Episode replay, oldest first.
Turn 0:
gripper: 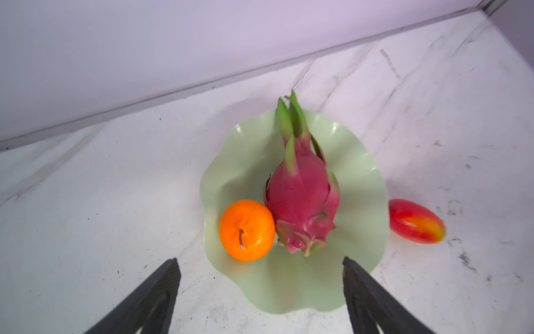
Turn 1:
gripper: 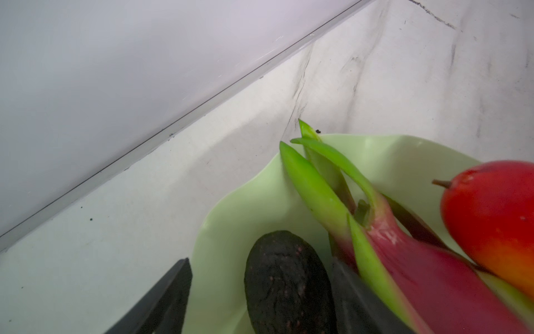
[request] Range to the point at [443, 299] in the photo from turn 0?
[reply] ~10.0 inches
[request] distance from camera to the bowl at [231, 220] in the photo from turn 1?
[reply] ~4.6 inches
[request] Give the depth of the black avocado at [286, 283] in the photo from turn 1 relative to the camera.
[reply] ~3.9 inches
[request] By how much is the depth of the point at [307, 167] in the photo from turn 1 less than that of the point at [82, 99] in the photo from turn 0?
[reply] 7.5 inches
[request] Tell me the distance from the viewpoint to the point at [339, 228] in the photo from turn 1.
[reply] ~3.7 inches
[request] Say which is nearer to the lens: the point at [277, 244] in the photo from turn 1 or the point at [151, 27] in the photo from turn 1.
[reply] the point at [277, 244] in the photo from turn 1
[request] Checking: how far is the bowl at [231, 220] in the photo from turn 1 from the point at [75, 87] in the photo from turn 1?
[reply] ~6.5 inches
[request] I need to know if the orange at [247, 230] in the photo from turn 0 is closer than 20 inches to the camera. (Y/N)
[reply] Y
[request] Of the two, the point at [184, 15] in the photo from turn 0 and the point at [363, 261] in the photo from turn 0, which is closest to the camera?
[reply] the point at [363, 261] in the photo from turn 0
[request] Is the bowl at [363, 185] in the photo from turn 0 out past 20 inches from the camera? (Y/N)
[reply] N
